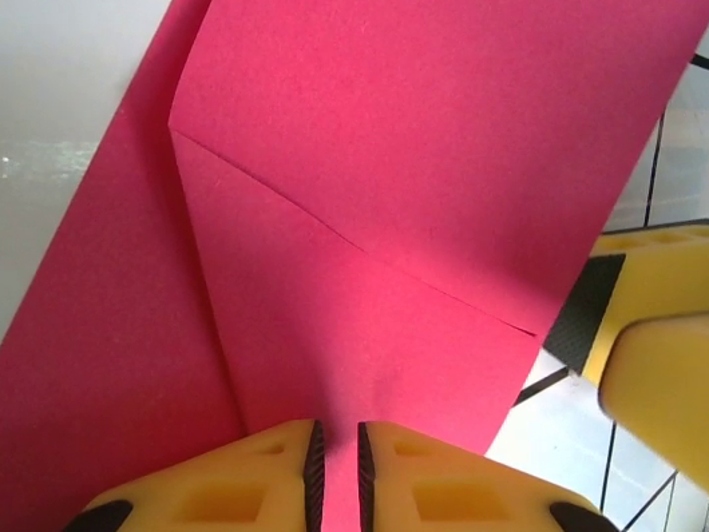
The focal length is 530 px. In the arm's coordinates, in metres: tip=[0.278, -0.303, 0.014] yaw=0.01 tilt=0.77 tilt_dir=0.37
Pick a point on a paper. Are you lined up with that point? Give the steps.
Paper: at (414, 114)
Where the gripper would land if lowered straight down: (329, 437)
Offset right in the image ≈ 0.018 m
Offset up in the image ≈ 0.057 m
Image right, in the arm's axes = (cos(yaw), sin(yaw)) = (cos(0.01), sin(0.01)) = (1.000, 0.010)
Image up, in the arm's axes = (-sin(yaw), cos(yaw)) = (-0.010, 1.000)
Move = offset right * image right + offset up * image up = 0.018 * (1.000, 0.010) + 0.057 * (-0.010, 1.000) = (0.017, 0.057) m
Target = tip + move = (0.278, -0.303) + (0.017, 0.057) = (0.295, -0.246) m
Distance to move = sqrt(0.017^2 + 0.057^2) = 0.059 m
Lined up (within 0.02 m)? 0.059 >= 0.02, so no
